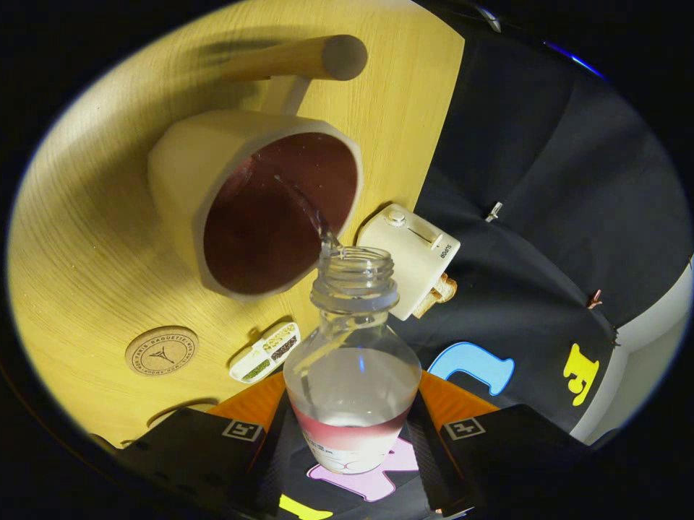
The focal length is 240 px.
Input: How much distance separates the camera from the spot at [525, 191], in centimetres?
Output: approx. 75.3 cm
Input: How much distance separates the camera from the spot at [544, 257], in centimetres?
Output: approx. 83.4 cm
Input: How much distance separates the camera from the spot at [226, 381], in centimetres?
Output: approx. 33.1 cm
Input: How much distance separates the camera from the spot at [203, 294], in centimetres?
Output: approx. 20.2 cm
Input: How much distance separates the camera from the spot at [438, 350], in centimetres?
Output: approx. 63.2 cm
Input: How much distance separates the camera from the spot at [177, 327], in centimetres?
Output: approx. 18.4 cm
